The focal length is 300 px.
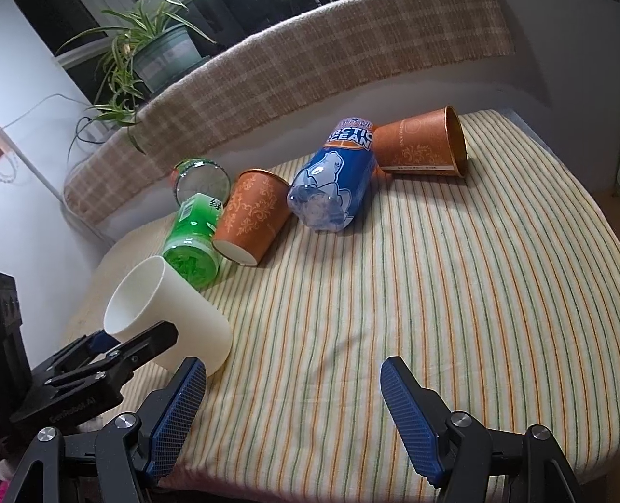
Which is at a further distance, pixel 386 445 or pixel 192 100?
pixel 192 100

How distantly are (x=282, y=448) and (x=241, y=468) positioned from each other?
0.120 feet

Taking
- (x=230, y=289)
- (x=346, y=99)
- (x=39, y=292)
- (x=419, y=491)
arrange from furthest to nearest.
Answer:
(x=39, y=292) > (x=346, y=99) > (x=230, y=289) > (x=419, y=491)

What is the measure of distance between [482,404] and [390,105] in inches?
15.83

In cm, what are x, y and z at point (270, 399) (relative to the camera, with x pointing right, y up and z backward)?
(-2.8, -10.8, -19.8)

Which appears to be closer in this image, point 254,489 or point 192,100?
point 254,489

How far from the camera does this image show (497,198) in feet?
0.755

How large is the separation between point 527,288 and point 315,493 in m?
0.198

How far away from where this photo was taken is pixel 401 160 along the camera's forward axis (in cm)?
27.2

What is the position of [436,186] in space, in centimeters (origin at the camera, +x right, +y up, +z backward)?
(12.6, 6.7, -27.3)

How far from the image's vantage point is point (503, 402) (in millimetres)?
131

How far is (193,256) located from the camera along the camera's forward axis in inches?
11.40

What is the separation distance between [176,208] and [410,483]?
1.960 feet

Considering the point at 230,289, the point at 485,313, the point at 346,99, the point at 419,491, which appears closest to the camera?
the point at 419,491

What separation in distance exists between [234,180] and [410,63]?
1.156 feet

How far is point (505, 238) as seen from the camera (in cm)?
20.2

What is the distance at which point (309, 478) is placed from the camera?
0.147m

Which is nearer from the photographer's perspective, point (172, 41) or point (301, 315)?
point (301, 315)

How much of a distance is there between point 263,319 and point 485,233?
20.4cm

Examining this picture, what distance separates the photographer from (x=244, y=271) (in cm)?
30.7

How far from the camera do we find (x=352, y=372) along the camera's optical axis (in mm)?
188

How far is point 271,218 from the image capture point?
29.2cm

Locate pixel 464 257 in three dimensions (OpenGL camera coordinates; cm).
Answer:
(12.0, -0.2, -20.9)
